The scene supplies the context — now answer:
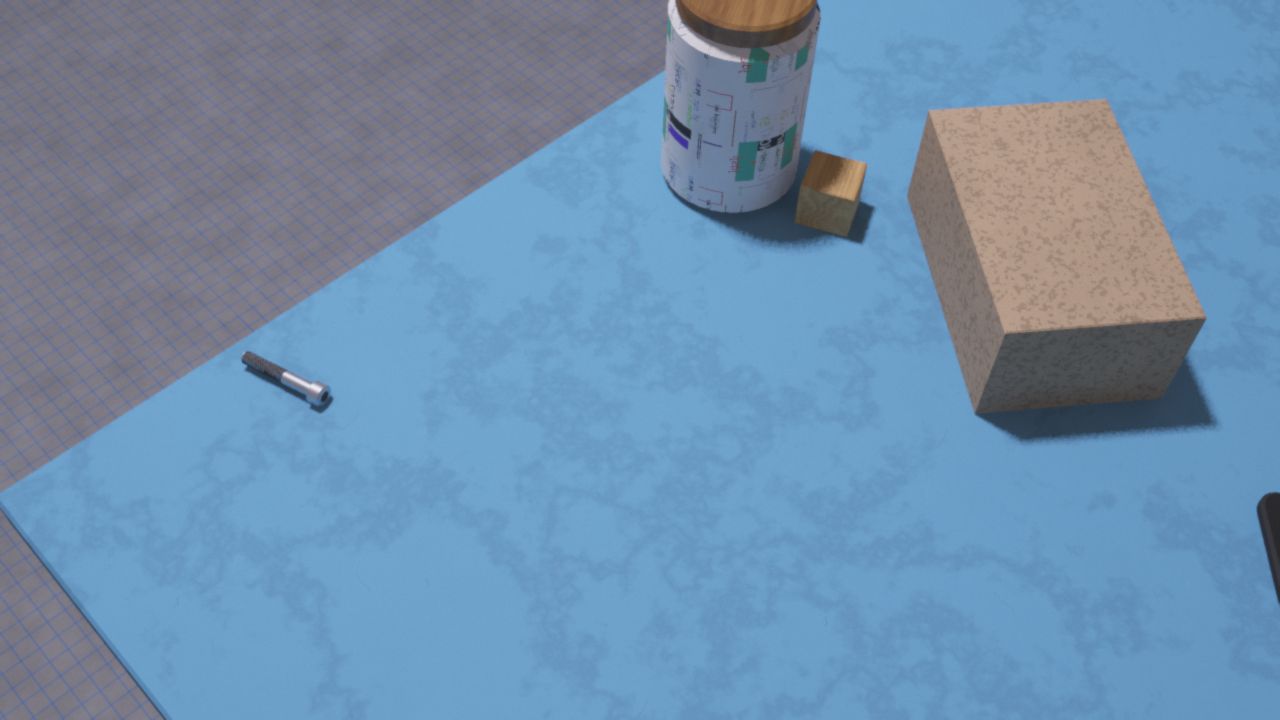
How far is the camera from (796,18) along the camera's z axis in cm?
72.7

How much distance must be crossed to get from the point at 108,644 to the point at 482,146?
61.70 inches

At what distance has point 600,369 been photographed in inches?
30.02

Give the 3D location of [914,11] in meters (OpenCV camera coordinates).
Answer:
(0.190, -0.241, 0.953)

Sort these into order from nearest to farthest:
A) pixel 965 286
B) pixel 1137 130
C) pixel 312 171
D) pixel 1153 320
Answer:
1. pixel 1153 320
2. pixel 965 286
3. pixel 1137 130
4. pixel 312 171

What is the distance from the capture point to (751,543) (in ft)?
2.29

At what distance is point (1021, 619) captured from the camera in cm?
67.7

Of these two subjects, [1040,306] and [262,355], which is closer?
[1040,306]

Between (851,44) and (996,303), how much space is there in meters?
0.29

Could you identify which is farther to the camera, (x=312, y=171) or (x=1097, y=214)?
(x=312, y=171)

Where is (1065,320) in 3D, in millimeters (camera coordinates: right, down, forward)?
(215, -20, 698)

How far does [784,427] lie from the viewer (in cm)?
74.2

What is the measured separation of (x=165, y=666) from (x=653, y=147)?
0.42 m

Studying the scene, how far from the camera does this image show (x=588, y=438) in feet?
2.41

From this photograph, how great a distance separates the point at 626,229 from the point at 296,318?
19.9cm

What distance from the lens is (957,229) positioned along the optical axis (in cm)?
75.4

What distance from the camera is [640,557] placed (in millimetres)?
693

